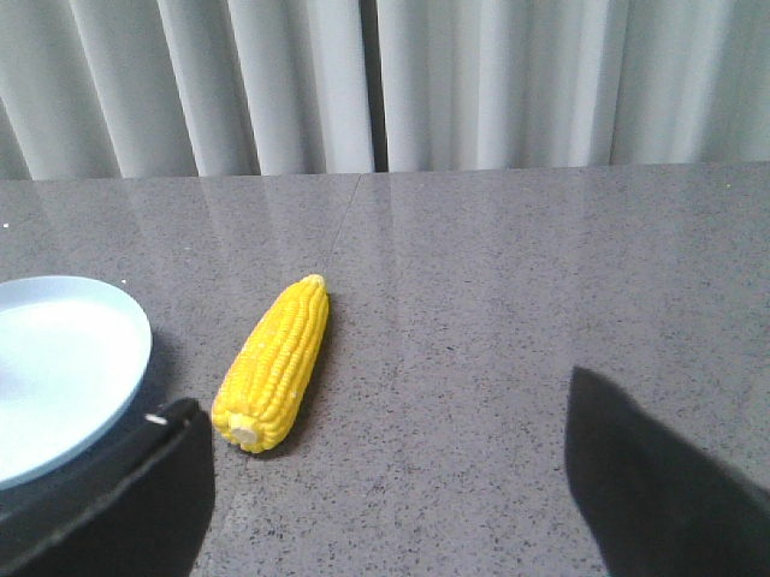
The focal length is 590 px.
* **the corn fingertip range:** 0.257 metres
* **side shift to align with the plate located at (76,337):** left by 0.251 metres
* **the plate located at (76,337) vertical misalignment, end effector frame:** down by 0.145 metres
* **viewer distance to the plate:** 0.480 metres
